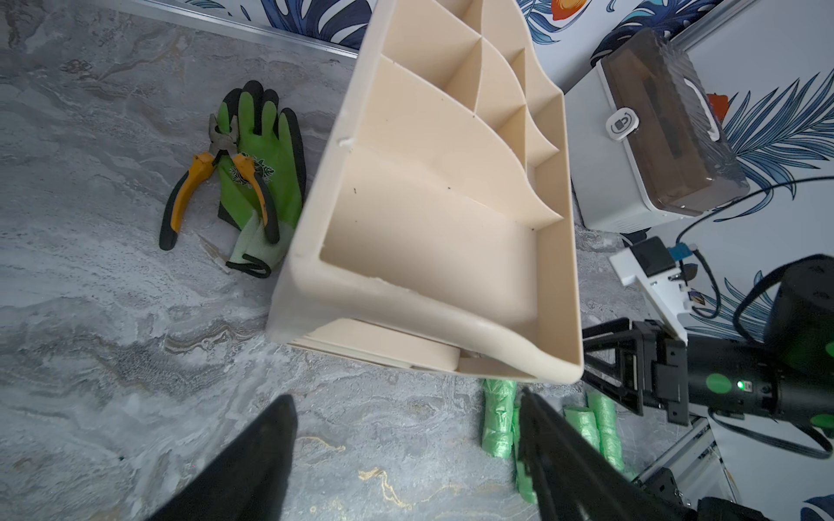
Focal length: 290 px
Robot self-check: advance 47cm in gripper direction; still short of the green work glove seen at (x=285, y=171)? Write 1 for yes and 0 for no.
0
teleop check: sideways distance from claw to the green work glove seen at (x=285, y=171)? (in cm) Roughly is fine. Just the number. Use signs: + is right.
-16
